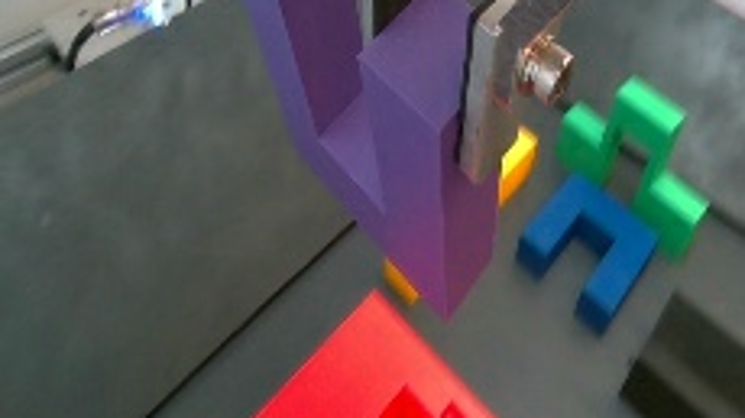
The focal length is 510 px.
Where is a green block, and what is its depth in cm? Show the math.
Position in the image: (584, 147)
Endpoints: (561, 129), (613, 155)
Span in pixels = √((613 − 561)² + (155 − 129)²) = 58 px
Real span ≈ 6.1 cm
Distance = focal length × real span ÷ span in pixels = 510 × 6.1 ÷ 58 = 53.6 cm
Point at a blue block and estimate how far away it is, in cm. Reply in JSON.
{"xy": [584, 212], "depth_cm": 51.7}
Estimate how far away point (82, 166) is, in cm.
39.0
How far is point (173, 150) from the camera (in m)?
0.429
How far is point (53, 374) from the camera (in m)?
0.375
